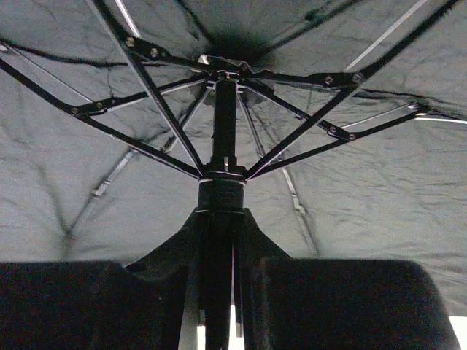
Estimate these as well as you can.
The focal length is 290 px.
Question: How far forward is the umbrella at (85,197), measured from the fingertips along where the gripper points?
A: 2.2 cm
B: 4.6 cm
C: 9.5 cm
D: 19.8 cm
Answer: D

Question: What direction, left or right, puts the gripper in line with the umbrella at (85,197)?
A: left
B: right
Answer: A

